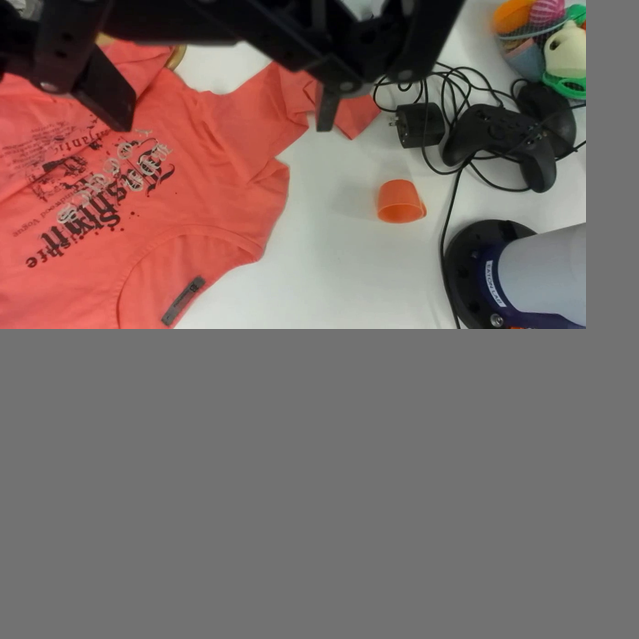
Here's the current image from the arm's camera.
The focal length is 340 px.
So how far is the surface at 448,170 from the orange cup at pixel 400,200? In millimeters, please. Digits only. 128
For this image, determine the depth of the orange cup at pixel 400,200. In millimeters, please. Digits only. 415
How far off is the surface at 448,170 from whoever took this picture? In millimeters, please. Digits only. 491
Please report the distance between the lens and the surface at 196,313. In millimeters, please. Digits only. 406
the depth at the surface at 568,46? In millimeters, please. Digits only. 487
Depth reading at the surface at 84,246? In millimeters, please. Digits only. 427
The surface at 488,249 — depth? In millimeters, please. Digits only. 422
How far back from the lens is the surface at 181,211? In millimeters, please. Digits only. 446
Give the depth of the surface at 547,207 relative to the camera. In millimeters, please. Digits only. 477
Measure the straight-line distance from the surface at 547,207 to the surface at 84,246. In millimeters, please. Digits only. 631
